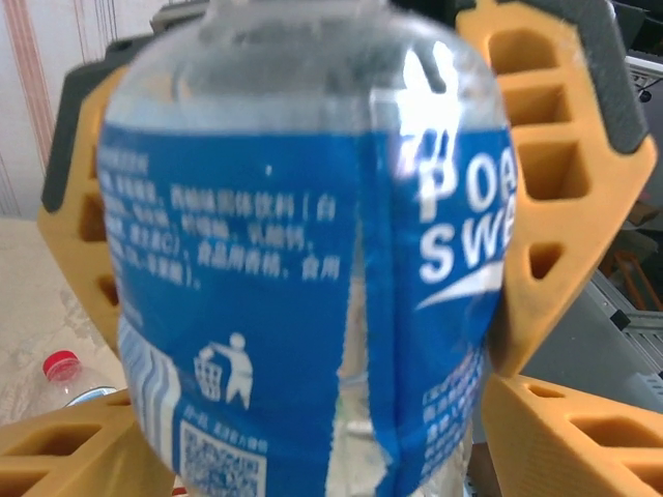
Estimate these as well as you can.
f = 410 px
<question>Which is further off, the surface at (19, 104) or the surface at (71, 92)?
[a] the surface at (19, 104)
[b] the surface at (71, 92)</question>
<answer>[a]</answer>
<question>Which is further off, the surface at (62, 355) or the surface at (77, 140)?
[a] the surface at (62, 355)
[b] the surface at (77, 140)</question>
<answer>[a]</answer>
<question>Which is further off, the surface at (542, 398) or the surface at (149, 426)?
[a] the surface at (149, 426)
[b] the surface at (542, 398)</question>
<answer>[b]</answer>
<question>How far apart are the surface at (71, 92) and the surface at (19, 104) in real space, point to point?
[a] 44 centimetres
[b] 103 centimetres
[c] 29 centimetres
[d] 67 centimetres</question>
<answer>[d]</answer>
